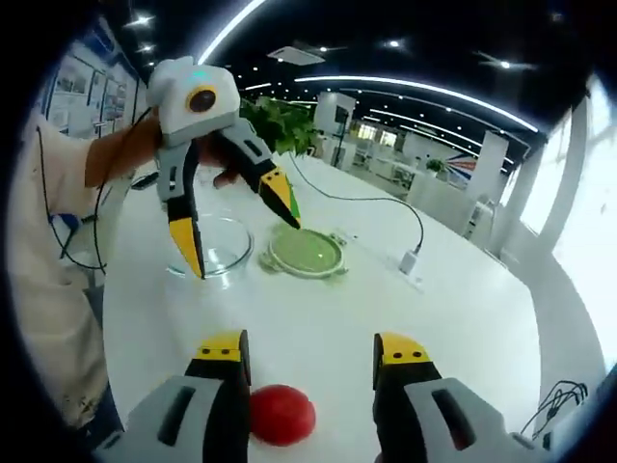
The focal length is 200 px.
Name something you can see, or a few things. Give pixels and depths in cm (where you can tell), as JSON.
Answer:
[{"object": "green plant", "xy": [284, 121], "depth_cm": 60.0}, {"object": "tomato", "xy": [281, 413]}, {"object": "green lid", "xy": [307, 251], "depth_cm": 44.3}, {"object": "clear glass container", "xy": [217, 246]}, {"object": "small adapter", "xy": [410, 260], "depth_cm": 44.2}]

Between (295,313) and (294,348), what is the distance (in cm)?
6.1

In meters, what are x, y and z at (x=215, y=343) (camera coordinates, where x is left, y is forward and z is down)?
(0.052, 0.082, 0.052)

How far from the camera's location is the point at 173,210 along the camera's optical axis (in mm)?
136

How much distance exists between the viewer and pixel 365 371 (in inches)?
9.12

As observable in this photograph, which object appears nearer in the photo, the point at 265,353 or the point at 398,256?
the point at 265,353

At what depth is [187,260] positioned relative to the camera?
5.20 inches

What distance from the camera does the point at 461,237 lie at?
813 mm

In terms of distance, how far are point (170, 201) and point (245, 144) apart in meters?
0.09

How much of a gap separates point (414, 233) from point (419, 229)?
85 millimetres

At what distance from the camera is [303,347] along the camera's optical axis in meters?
0.25

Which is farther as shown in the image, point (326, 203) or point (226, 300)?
point (326, 203)

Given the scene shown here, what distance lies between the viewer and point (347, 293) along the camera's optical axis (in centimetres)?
36.2

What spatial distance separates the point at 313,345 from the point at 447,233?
0.82m

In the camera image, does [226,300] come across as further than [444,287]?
No

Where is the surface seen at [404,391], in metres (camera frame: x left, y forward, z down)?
(-0.031, 0.055, 0.056)

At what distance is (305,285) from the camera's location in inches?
14.00

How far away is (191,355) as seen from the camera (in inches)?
7.40
